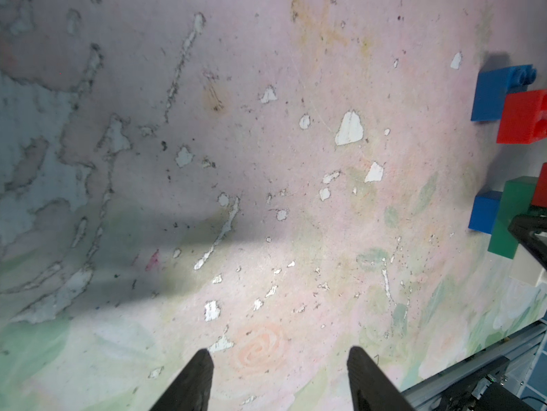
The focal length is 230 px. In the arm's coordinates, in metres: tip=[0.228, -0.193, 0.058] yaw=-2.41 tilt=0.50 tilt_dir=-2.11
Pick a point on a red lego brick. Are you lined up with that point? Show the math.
Red lego brick: at (529, 122)
Going straight down, the gripper lands at: (243, 290)
Offset right in the image ≈ 0.190 m
Offset up in the image ≈ 0.086 m
Image right, in the arm's axes = (cos(yaw), sin(yaw)) = (cos(-2.41), sin(-2.41)) = (-0.744, -0.668)
Image up, in the arm's axes = (-sin(yaw), cos(yaw)) = (0.668, -0.744)
Move = offset right × image right + offset up × image up = 0.190 × (-0.744, -0.668) + 0.086 × (0.668, -0.744) = (-0.084, -0.191) m
Target = tip + move = (0.228, -0.193) + (-0.084, -0.191) = (0.144, -0.384) m
Length of the move = √((-0.084)² + (-0.191)²) = 0.209 m
Lined up (within 0.02 m)? 0.209 ≥ 0.02, so no
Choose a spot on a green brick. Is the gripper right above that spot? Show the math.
Green brick: at (520, 187)
Going straight down, the gripper lands at: (243, 290)
Offset right in the image ≈ 0.222 m
Offset up in the image ≈ 0.041 m
Image right, in the arm's axes = (cos(yaw), sin(yaw)) = (cos(-2.41), sin(-2.41)) = (-0.744, -0.668)
Image up, in the arm's axes = (-sin(yaw), cos(yaw)) = (0.668, -0.744)
Move = offset right × image right + offset up × image up = 0.222 × (-0.744, -0.668) + 0.041 × (0.668, -0.744) = (-0.138, -0.179) m
Target = tip + move = (0.228, -0.193) + (-0.138, -0.179) = (0.090, -0.372) m
Length of the move = √((-0.138)² + (-0.179)²) = 0.226 m
Lined up (within 0.02 m)? 0.226 ≥ 0.02, so no
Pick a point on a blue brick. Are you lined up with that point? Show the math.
Blue brick: at (486, 201)
Going straight down, the gripper lands at: (243, 290)
Offset right in the image ≈ 0.227 m
Offset up in the image ≈ 0.025 m
Image right, in the arm's axes = (cos(yaw), sin(yaw)) = (cos(-2.41), sin(-2.41)) = (-0.744, -0.668)
Image up, in the arm's axes = (-sin(yaw), cos(yaw)) = (0.668, -0.744)
Move = offset right × image right + offset up × image up = 0.227 × (-0.744, -0.668) + 0.025 × (0.668, -0.744) = (-0.152, -0.170) m
Target = tip + move = (0.228, -0.193) + (-0.152, -0.170) = (0.076, -0.363) m
Length of the move = √((-0.152)² + (-0.170)²) = 0.228 m
Lined up (within 0.02 m)? 0.228 ≥ 0.02, so no
